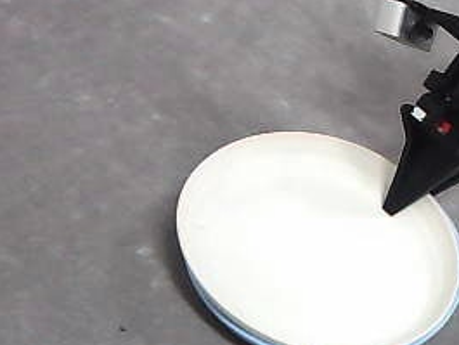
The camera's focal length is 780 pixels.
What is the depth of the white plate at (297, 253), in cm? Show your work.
Actual size ≈ 20.7 cm
Edge pixels: (207, 158), (423, 340)
Apparent size = √((423 − 207)² + (340 − 158)²) = 282 px
Depth = focal length × actual size ÷ apparent size = 780 × 20.7 ÷ 282 = 57.3 cm
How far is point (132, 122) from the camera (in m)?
0.637
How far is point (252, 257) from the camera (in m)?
0.551
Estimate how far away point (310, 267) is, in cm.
55.7
